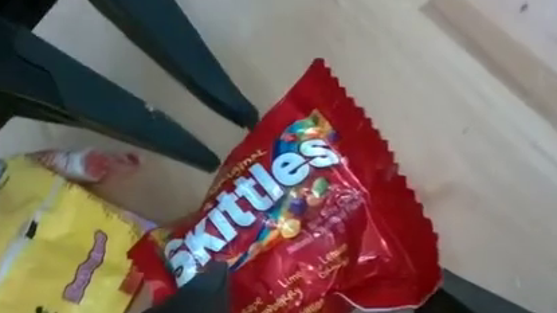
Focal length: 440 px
Operator: If the camera stays put, does the yellow packet near 34,288 need to go right or left to end up horizontally centred?
Robot: Right.
Operator: Express, in the camera's frame, the shift needed to bring the yellow packet near 34,288 to the location of the red packet near 294,234: left/right, up/down, forward/back.
Robot: Right by 3.1 inches, up by 0.7 inches and back by 1.1 inches.
